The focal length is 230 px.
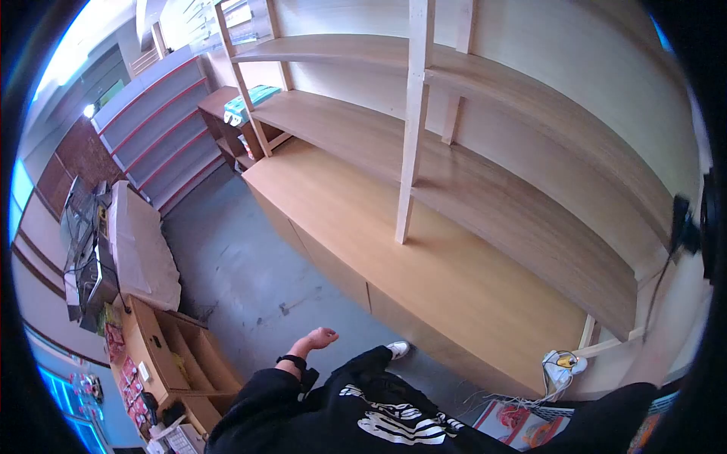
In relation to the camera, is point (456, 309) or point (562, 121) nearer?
point (562, 121)

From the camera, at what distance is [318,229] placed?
100.8cm

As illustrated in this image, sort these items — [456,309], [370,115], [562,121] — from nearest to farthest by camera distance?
[562,121]
[456,309]
[370,115]

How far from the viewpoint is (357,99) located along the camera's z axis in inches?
36.58

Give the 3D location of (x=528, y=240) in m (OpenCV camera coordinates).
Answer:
(0.453, 0.038, 0.528)

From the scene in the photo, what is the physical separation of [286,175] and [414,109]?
3.133 feet

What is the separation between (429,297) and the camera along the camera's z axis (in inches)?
31.28

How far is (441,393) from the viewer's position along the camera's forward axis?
1.27 meters

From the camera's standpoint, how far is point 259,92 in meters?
1.20

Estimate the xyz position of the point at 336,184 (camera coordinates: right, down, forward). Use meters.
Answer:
(-0.140, -0.211, 1.136)

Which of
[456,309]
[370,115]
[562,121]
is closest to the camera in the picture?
[562,121]

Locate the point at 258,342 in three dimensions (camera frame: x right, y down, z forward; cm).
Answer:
(-78.5, 85.9, 144.7)

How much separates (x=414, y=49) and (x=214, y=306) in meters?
2.10

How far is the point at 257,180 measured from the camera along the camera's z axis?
4.094ft

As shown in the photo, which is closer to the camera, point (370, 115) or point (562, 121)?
point (562, 121)

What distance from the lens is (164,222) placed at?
87.11 inches

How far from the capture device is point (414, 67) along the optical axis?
1.198 ft

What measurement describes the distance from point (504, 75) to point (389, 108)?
559mm

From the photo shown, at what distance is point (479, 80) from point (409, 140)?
0.729 feet

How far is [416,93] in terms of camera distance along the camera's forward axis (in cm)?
41.0

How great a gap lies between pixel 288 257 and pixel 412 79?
6.025 feet

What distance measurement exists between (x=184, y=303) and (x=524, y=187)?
2303 millimetres
